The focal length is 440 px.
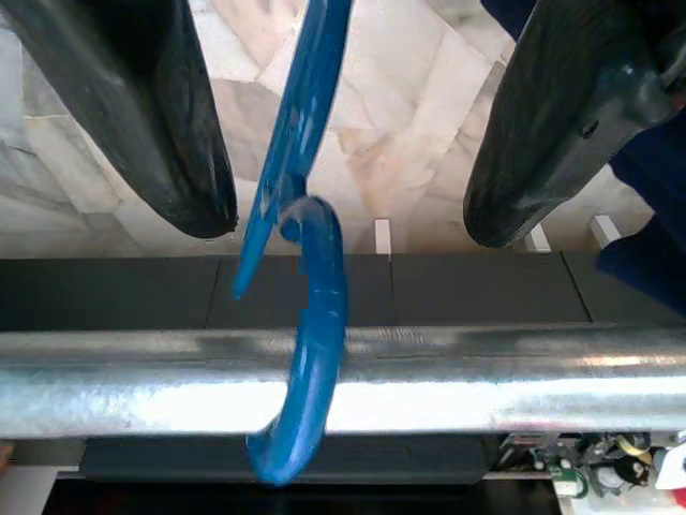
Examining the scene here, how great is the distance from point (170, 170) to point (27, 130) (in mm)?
1060

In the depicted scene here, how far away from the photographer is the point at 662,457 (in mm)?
934

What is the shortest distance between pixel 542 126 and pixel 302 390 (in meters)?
0.055

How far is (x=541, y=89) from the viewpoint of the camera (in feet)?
0.216

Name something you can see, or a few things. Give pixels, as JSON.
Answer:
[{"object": "blue hanger", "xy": [312, 323]}, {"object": "rail", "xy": [513, 391]}]

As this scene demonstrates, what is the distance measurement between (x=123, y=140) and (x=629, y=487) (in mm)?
1155

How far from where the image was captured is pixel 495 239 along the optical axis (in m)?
0.096

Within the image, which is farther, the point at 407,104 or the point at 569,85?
the point at 407,104

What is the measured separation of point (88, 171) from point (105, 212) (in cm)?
11.3

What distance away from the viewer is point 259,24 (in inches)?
30.87

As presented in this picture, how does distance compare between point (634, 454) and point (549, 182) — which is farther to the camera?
point (634, 454)

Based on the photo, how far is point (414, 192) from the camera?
100.2cm

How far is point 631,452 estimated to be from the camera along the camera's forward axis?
3.059 feet

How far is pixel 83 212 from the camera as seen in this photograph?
102.9 cm

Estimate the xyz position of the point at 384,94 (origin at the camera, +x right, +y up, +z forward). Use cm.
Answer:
(8.1, 31.1, 86.7)

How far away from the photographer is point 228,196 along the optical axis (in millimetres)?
93

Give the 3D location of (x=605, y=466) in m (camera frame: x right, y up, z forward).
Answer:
(0.554, -0.456, 0.917)
